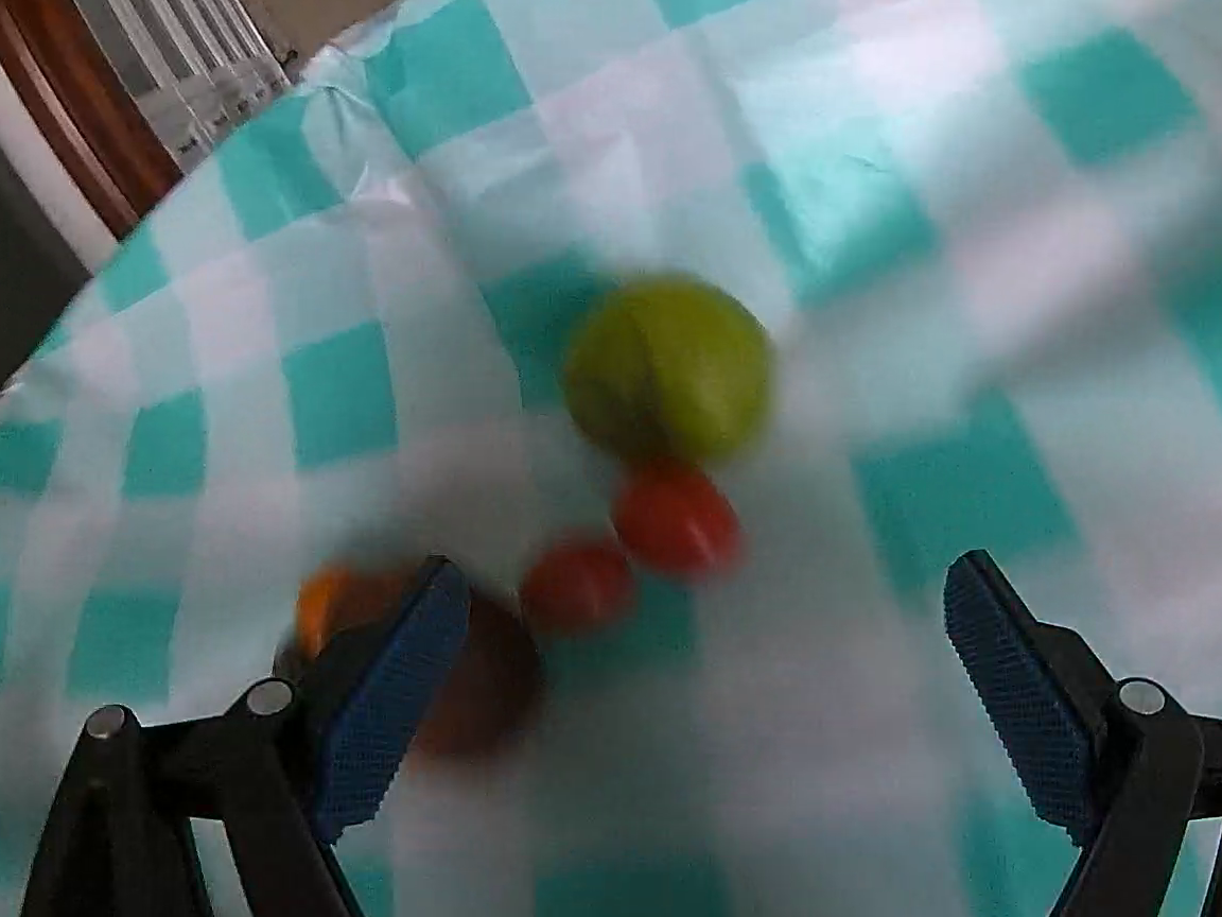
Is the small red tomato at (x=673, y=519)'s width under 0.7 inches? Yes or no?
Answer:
no
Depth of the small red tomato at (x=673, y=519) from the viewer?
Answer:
The small red tomato at (x=673, y=519) has a depth from the camera of 18.4 centimeters.
